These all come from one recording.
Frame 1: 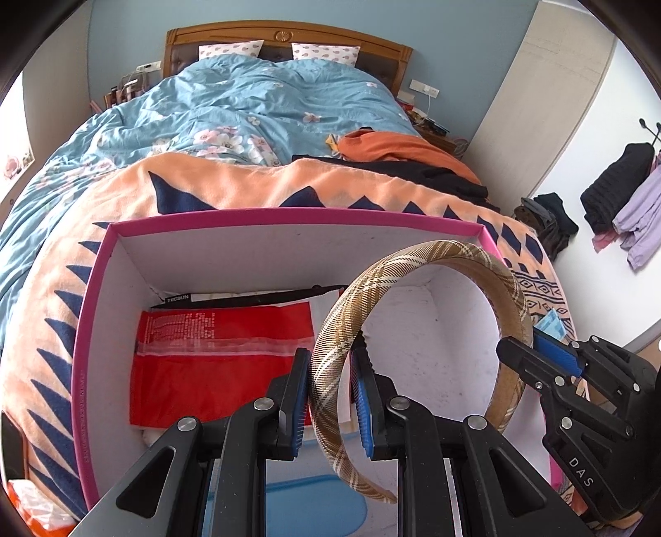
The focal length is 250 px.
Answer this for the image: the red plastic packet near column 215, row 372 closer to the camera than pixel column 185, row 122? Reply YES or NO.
YES
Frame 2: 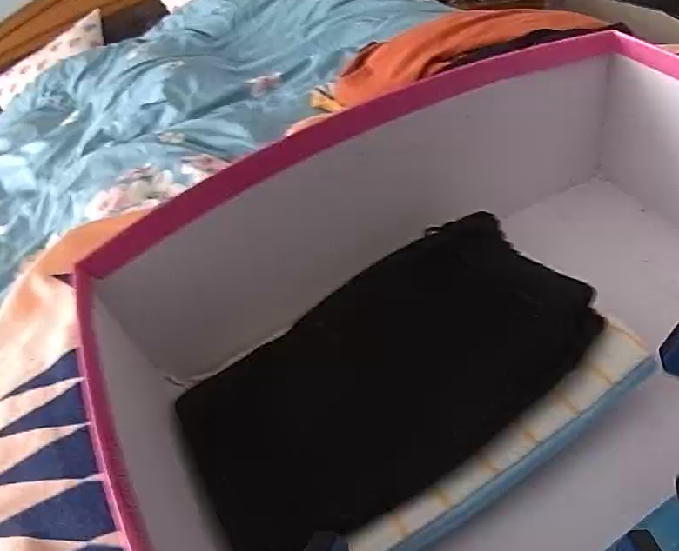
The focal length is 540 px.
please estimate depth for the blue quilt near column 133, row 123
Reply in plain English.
In camera coordinates, the blue quilt near column 133, row 123 has a depth of 93.7 cm.
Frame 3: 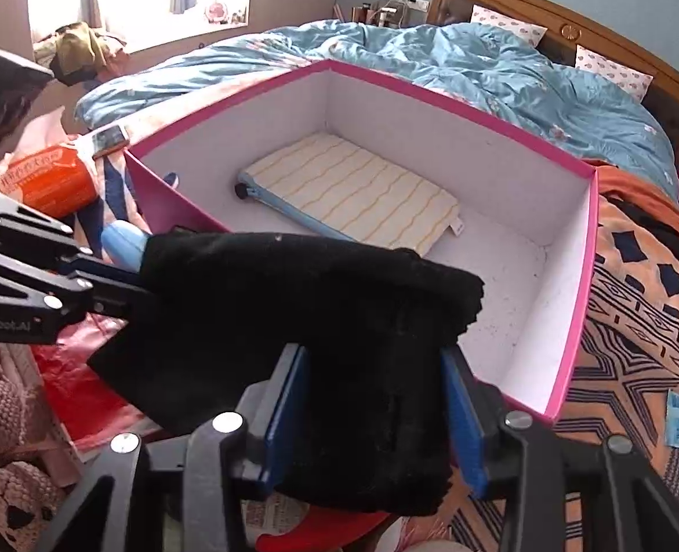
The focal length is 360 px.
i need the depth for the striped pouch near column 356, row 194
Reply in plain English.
Along the camera's viewing axis, the striped pouch near column 356, row 194 is 31.9 cm out.
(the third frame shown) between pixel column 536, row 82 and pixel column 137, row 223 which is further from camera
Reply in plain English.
As for pixel column 536, row 82 and pixel column 137, row 223, the farther away is pixel column 536, row 82.
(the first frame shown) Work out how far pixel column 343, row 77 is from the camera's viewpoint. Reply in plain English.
From the look of it, pixel column 343, row 77 is 102.1 cm from the camera.
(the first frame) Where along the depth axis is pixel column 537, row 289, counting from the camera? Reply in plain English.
Pixel column 537, row 289 has a depth from the camera of 34.1 cm.
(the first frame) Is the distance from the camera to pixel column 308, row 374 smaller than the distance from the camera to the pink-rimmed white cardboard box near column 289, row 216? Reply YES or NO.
YES
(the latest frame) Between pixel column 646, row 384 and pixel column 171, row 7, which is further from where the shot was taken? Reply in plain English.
From the camera's viewpoint, the farther of pixel column 171, row 7 and pixel column 646, row 384 is pixel column 171, row 7.
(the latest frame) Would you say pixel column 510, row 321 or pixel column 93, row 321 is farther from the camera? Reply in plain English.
For pixel column 510, row 321 versus pixel column 93, row 321, the deeper object is pixel column 510, row 321.
